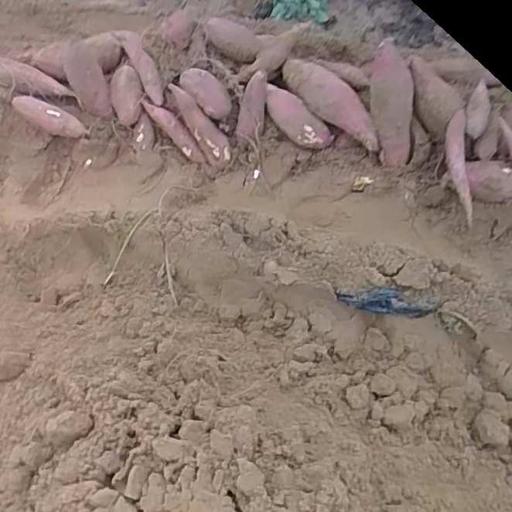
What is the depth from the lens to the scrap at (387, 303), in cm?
89.3
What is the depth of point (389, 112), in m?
0.951
